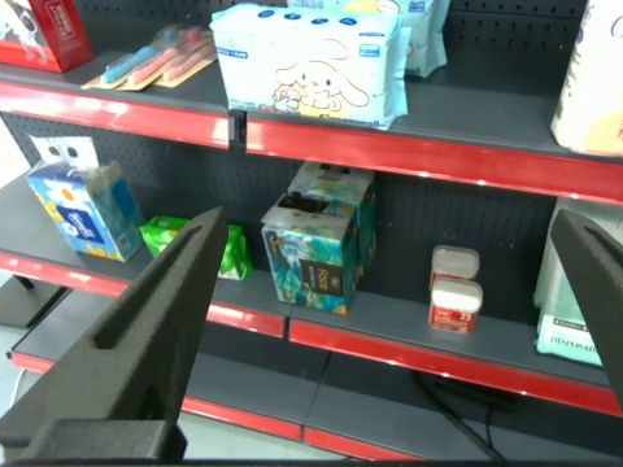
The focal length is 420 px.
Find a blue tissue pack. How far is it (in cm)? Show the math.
Location: (313, 62)
Endpoints: (219, 58), (403, 73)
Size in the image = sqrt((403 - 219)^2 + (73 - 58)^2) = 185 px
Real size ≈ 20.3 cm
Depth = focal length * real size / size in the image = 420 * 20.3 / 185 = 46.1 cm
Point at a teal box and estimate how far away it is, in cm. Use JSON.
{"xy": [310, 235], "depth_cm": 65.3}
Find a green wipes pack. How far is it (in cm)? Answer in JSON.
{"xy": [160, 231], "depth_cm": 77.5}
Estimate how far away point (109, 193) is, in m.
0.780
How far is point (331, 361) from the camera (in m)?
1.077
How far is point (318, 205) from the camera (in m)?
0.698
